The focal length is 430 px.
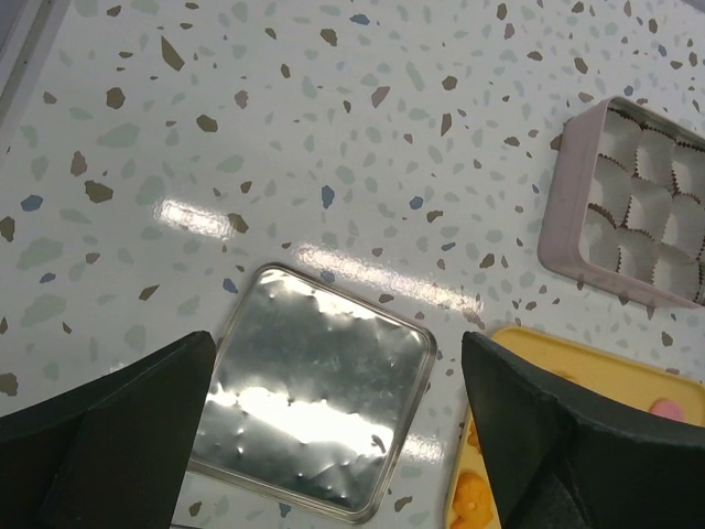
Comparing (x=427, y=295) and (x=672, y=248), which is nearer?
(x=427, y=295)

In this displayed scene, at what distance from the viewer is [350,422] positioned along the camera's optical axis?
387 mm

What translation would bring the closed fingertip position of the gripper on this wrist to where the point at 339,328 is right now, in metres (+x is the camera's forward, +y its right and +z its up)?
(0.243, -0.010, -0.031)

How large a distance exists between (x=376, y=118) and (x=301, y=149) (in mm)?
82

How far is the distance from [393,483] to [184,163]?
342mm

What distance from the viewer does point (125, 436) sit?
3.52 inches

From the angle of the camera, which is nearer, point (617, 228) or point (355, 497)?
point (355, 497)

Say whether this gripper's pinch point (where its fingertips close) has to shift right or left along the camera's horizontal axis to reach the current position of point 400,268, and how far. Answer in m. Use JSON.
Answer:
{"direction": "right", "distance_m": 0.047}

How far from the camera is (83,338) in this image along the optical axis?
1.106 ft

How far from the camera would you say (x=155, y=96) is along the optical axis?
0.366 meters

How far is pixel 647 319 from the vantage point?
0.487 m

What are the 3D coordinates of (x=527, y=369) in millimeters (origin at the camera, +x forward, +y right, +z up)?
(104, 41, -25)

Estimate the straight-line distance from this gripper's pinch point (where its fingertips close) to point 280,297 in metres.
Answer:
0.240

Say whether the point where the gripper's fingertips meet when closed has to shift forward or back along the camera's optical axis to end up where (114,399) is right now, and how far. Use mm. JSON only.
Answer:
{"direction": "back", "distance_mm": 63}

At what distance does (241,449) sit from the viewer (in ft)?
1.186

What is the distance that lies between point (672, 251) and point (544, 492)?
496mm

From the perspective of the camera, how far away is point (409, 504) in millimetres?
396

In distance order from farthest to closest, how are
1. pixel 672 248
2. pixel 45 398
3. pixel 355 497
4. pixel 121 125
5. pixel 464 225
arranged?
pixel 672 248
pixel 464 225
pixel 355 497
pixel 121 125
pixel 45 398

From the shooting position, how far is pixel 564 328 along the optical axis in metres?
0.457

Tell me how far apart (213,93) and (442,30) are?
245mm

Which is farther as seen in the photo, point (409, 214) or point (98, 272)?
point (409, 214)

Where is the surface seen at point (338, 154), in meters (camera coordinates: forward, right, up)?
(0.405, -0.020, 0.107)

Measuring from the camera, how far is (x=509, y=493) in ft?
0.340

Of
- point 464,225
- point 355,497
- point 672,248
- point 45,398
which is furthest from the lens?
point 672,248

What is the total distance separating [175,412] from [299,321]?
0.880 ft

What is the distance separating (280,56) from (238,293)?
0.223m

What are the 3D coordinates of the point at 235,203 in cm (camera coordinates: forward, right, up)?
(37.7, -10.9, 5.7)
